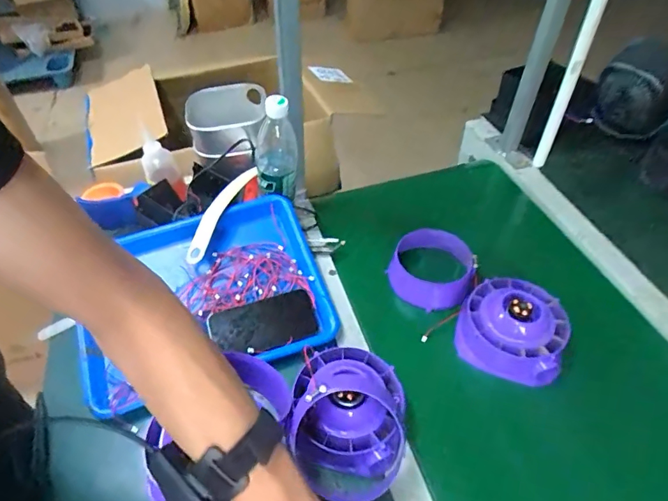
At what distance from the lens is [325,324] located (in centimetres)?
62.8

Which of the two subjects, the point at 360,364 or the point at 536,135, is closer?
the point at 360,364

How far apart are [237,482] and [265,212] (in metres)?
0.455

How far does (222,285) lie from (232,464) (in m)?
0.370

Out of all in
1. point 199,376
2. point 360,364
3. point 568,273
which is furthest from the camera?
point 568,273

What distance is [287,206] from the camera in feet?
2.301

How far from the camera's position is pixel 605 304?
69.4 cm

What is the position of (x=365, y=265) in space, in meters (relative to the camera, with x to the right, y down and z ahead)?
(0.066, 0.032, 0.966)

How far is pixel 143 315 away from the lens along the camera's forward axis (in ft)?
0.955

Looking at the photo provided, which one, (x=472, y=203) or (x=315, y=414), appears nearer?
(x=315, y=414)

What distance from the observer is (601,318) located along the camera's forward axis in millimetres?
699

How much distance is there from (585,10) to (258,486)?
0.836m

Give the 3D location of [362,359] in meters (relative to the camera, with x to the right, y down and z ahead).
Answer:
(0.035, 0.135, 0.562)

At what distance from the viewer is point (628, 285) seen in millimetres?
682

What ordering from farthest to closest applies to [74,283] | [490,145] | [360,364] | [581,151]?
[490,145]
[581,151]
[360,364]
[74,283]

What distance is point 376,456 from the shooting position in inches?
19.36

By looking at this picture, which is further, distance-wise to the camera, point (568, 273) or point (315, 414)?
point (568, 273)

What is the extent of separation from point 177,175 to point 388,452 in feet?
1.856

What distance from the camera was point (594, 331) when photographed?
704mm

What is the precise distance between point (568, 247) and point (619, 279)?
8.5cm

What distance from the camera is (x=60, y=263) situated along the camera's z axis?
25.0 cm

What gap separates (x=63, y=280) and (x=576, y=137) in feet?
2.826

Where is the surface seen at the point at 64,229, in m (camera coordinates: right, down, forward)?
(-0.152, -0.012, 0.246)
